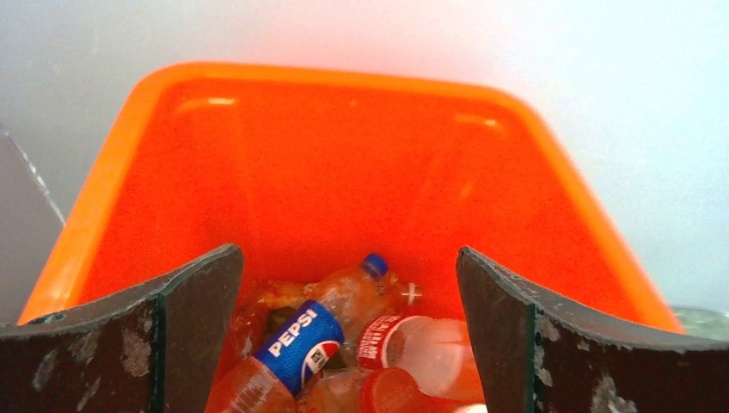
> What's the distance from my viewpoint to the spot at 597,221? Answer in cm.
About 23.3 cm.
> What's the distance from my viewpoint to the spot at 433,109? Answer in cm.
About 30.4 cm.
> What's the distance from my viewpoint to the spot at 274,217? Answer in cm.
About 37.2 cm.
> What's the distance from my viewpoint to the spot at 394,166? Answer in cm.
About 34.2 cm.
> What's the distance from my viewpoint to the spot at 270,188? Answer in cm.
About 34.4 cm.
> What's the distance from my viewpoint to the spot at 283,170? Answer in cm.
About 33.1 cm.
